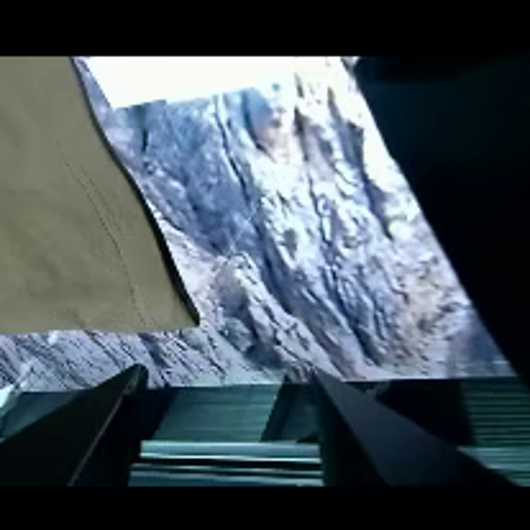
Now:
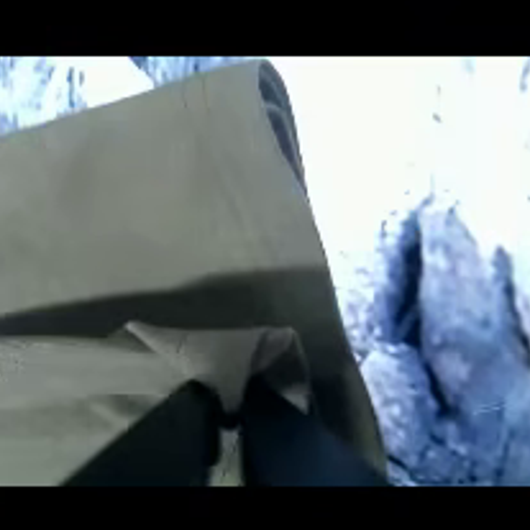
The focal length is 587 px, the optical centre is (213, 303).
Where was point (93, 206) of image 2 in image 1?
out of view
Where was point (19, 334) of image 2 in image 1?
out of view
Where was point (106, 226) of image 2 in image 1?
out of view
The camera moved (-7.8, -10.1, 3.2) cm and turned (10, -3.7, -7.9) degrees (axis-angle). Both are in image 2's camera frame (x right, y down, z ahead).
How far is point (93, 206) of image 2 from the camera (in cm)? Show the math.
Match in image 1: out of view, so can't triangulate
Depth: about 22.8 cm
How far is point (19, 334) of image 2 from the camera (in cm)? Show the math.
Match in image 1: out of view, so can't triangulate
Depth: about 25.8 cm
